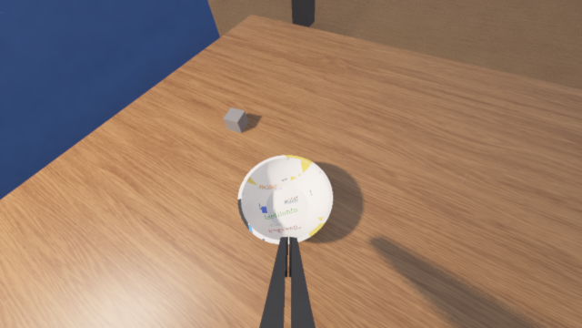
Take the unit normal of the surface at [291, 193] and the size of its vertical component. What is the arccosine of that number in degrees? Approx. 0 deg
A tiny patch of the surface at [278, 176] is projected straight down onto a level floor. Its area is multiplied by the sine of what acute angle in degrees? Approx. 40 deg
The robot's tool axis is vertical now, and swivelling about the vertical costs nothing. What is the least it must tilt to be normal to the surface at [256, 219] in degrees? Approx. 53 deg
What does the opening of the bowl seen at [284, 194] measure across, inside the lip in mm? Approx. 93 millimeters
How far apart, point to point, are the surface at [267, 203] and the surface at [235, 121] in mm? Approx. 132 millimeters
